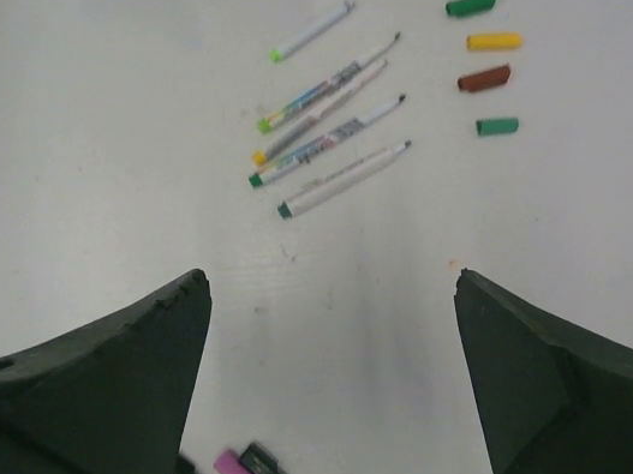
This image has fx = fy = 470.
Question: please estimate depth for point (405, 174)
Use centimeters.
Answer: Point (405, 174) sits about 34.7 centimeters away.

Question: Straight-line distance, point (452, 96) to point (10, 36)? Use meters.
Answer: It comes to 0.334 meters.

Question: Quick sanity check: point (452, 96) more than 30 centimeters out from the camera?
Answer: Yes

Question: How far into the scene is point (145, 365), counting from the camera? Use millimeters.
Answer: 103 millimeters.

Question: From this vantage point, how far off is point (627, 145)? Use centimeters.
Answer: I'd say 35.9 centimeters.

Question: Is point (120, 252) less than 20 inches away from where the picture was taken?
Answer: Yes

